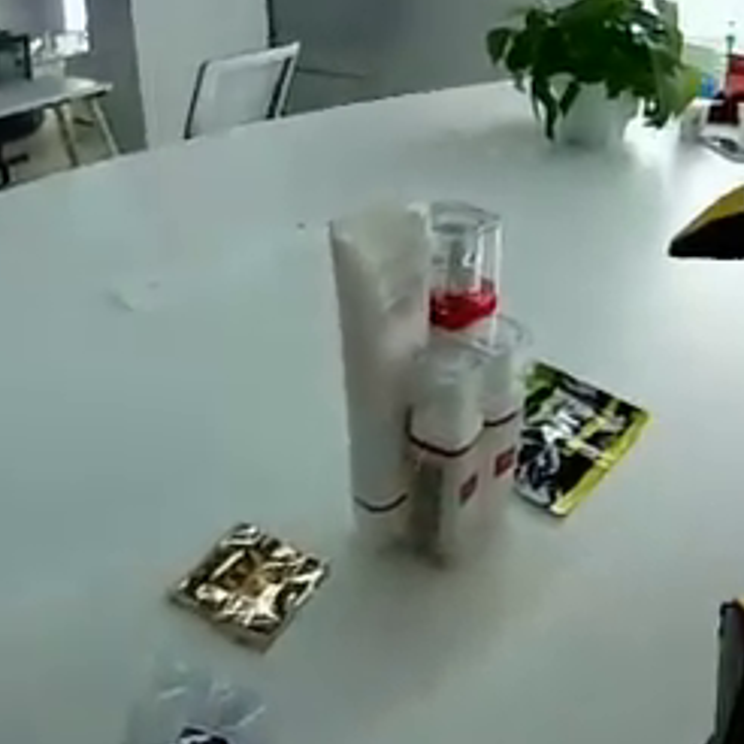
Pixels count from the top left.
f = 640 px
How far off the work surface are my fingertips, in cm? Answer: Around 16.5 centimeters.
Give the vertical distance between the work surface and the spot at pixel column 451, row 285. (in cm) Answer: Around 13.5 centimeters.
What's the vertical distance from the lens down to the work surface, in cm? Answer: Around 27.1 centimeters.
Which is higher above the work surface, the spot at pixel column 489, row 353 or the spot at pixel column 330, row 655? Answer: The spot at pixel column 489, row 353.
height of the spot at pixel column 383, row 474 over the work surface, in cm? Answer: Around 5.7 centimeters.
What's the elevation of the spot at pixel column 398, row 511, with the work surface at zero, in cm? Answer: Around 3.1 centimeters.
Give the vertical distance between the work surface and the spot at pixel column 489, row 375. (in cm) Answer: Around 10.8 centimeters.
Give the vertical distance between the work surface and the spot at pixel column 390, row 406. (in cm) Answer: Around 9.8 centimeters.
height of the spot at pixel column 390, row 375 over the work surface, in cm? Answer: Around 11.4 centimeters.
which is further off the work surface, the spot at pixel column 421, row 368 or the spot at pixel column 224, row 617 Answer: The spot at pixel column 421, row 368.
